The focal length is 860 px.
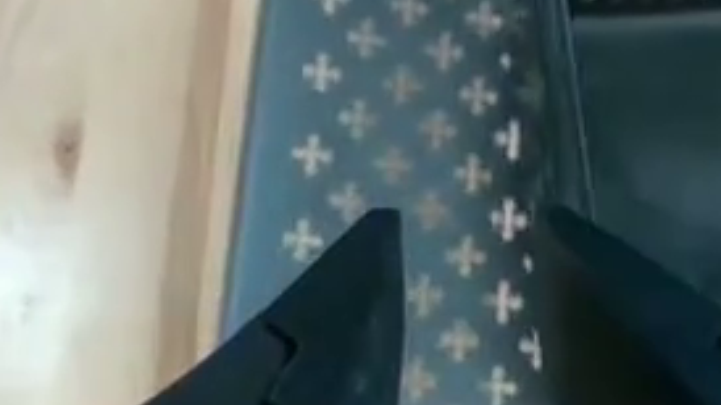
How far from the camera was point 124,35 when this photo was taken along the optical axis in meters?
0.293

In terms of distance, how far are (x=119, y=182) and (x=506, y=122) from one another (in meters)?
0.162

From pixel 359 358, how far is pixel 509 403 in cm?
11.8

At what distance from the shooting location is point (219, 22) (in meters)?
0.299

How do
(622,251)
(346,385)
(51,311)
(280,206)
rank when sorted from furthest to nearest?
(51,311) → (280,206) → (622,251) → (346,385)

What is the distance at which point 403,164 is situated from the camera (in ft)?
0.594

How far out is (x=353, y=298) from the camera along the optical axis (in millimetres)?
80

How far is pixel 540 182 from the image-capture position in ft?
0.604

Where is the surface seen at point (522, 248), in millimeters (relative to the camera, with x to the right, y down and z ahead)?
(35, 9, 183)

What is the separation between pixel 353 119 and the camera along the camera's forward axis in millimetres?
180

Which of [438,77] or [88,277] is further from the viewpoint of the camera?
[88,277]

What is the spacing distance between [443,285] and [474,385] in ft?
0.070

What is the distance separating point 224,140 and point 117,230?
47 millimetres

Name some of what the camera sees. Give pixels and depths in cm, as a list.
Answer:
- grey perforated shelf [409, 38]: 18.2 cm

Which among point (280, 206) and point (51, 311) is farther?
point (51, 311)

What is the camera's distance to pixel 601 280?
0.083 m

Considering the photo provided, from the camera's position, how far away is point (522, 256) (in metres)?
0.183

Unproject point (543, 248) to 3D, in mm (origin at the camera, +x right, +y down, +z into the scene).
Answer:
(21, 5, 100)
